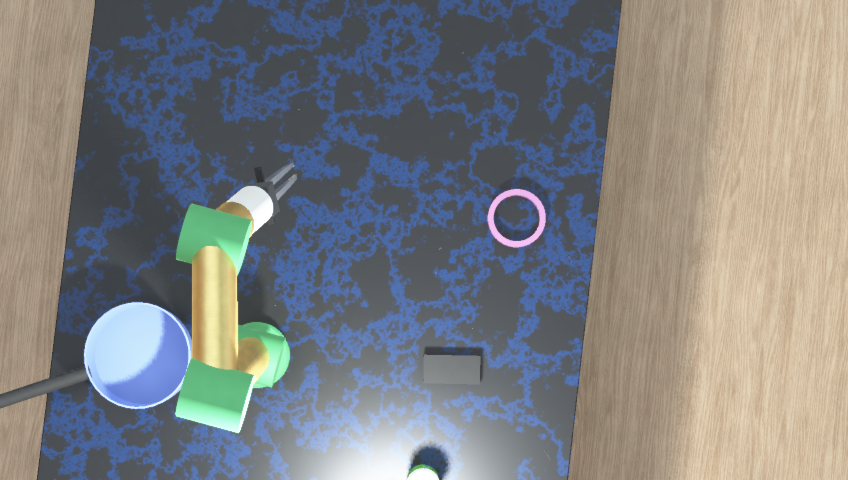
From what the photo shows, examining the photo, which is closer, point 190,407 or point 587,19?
point 190,407

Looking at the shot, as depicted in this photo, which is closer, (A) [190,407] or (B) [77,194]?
(A) [190,407]

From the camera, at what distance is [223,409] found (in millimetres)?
3408

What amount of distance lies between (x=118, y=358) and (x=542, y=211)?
73.2 cm

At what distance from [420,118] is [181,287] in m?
0.48

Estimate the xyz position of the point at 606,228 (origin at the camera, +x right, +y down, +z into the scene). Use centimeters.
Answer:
(34.4, -2.2, 478.5)

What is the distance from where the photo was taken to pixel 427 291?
415.0 centimetres

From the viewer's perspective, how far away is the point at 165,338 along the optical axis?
4141mm

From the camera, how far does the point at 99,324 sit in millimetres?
4076

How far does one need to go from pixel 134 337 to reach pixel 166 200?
0.755ft

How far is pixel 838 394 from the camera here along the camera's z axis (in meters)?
4.77

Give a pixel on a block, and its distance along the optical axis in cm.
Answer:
(451, 369), 411.7 cm

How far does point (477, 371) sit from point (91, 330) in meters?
0.62

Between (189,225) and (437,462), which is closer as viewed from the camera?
(189,225)

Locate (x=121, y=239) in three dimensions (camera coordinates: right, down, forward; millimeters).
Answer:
(-495, -1, 4152)

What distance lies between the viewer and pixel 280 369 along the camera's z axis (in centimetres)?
410.8

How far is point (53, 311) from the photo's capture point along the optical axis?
15.665 ft

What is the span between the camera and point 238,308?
4.15 meters
